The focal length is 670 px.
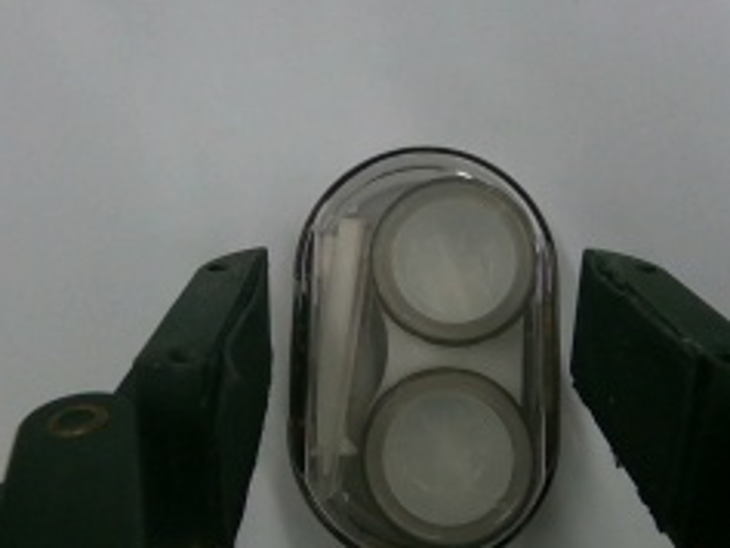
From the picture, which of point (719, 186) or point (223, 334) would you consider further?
point (719, 186)

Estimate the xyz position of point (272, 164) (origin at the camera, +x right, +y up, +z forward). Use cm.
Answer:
(-1.7, 2.1, 12.5)

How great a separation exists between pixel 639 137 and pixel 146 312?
9.6cm

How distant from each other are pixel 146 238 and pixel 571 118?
82mm

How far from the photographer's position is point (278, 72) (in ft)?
0.42

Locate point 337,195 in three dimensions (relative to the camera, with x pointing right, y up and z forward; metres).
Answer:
(-0.004, 0.012, 0.098)

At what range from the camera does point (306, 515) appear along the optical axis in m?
0.12

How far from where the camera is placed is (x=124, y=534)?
0.172 ft

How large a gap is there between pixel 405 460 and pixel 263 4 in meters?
0.09

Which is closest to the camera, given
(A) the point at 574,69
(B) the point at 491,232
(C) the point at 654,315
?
(C) the point at 654,315

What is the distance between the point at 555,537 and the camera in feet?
0.37

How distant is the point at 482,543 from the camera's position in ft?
0.32

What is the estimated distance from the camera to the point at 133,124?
12.8 centimetres

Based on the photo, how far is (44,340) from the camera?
12.4 centimetres

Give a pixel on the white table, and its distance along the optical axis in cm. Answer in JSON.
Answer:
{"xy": [716, 75], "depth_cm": 12.1}

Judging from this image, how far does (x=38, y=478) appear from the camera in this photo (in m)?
0.06

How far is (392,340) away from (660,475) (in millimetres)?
43

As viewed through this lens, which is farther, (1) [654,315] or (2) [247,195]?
(2) [247,195]

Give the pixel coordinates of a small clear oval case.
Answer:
[420, 358]
